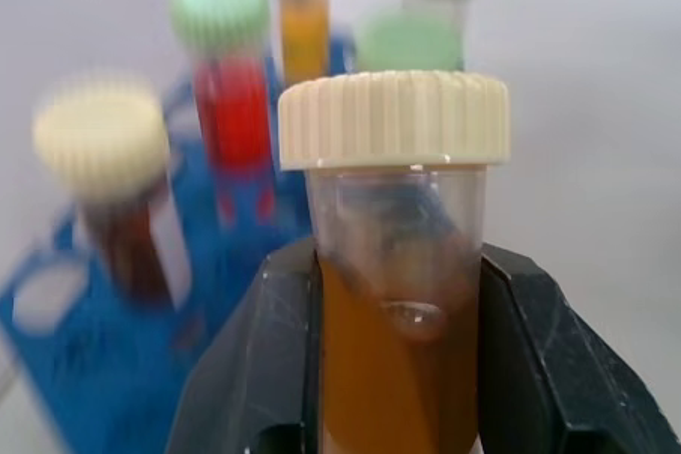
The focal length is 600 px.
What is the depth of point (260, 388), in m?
0.062
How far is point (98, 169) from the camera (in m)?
0.150
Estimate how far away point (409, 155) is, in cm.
7.5
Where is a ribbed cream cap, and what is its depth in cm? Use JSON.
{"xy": [394, 118], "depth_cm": 7.5}
